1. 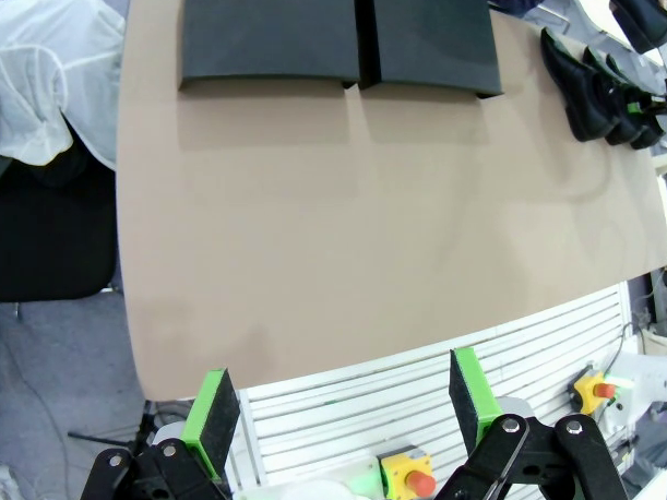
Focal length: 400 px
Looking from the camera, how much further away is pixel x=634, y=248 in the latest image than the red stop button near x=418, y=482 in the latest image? 18.9 cm
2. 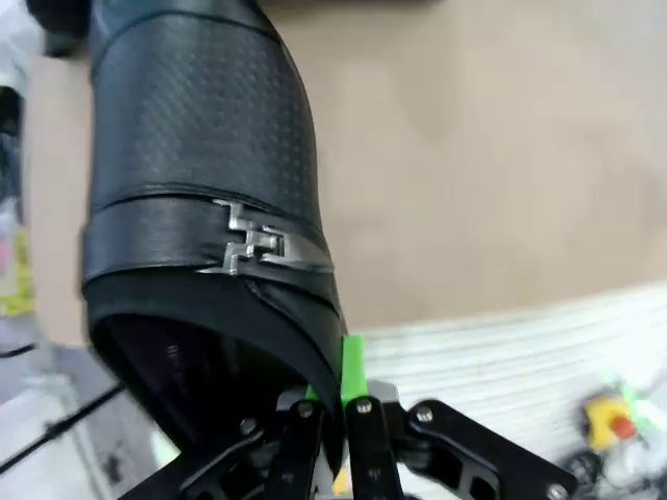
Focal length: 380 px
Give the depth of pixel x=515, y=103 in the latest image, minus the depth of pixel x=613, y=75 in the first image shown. -31.8 cm
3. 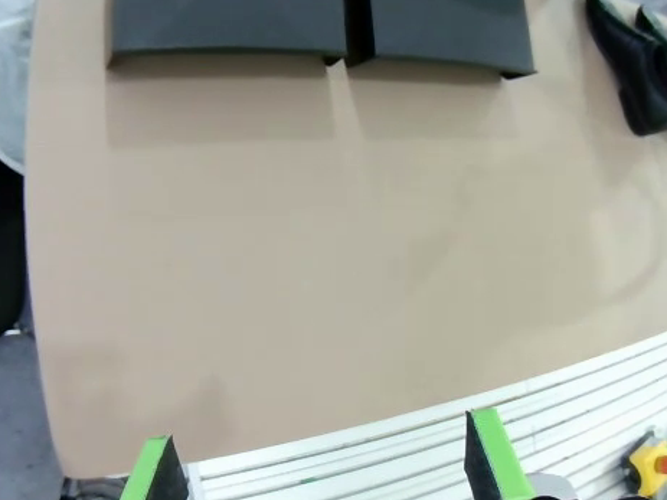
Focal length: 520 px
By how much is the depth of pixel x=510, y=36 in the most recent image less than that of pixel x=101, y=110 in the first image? 15.6 cm
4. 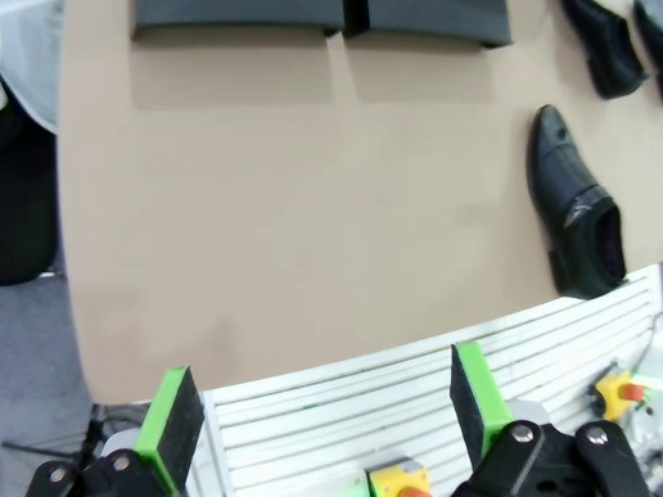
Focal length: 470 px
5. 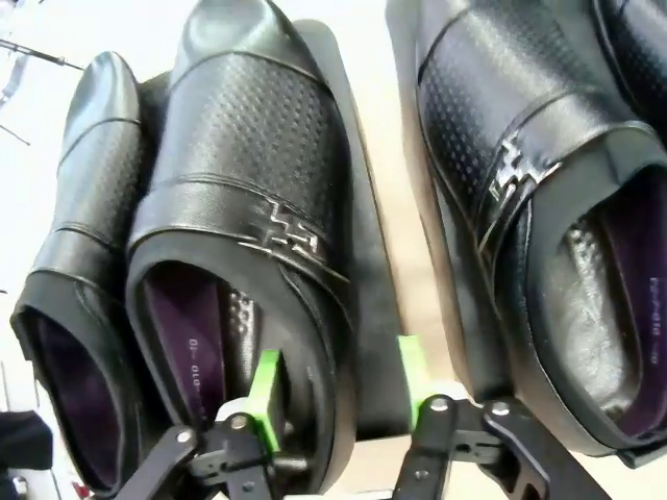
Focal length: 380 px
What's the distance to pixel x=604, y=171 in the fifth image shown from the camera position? 9.9 cm
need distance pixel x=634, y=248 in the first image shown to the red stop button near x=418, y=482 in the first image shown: 68.5 cm
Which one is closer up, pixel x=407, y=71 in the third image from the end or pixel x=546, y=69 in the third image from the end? Pixel x=407, y=71 in the third image from the end
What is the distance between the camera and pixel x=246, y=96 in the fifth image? 13.5 cm
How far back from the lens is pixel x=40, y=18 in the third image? 43.1 cm
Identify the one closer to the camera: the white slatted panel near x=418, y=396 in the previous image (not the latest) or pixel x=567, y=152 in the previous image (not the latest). Pixel x=567, y=152 in the previous image (not the latest)
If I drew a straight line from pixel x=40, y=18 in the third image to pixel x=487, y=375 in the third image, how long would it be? 59.4 cm
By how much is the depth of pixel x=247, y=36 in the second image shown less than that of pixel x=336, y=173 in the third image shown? 39.2 cm
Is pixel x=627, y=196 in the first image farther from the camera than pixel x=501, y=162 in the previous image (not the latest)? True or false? True
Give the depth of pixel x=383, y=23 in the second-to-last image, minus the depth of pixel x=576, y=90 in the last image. 35.4 cm
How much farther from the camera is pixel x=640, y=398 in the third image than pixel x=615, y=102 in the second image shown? 42.9 cm
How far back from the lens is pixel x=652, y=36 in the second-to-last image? 76.7 cm
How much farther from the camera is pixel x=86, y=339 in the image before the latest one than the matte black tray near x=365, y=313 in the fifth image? 18.5 cm
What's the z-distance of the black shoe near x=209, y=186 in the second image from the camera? 10.2 cm
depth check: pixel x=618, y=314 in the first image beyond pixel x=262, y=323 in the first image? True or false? True
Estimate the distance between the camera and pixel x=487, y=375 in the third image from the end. 52.9 cm
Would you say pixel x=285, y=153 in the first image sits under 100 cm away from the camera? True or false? True
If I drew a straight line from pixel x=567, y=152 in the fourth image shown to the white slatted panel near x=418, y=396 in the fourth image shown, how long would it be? 40.9 cm
